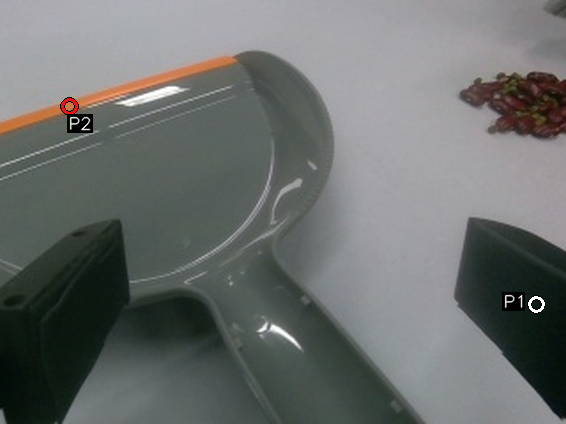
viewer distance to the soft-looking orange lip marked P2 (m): 0.19
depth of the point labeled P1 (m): 0.07
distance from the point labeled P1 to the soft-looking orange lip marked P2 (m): 0.21
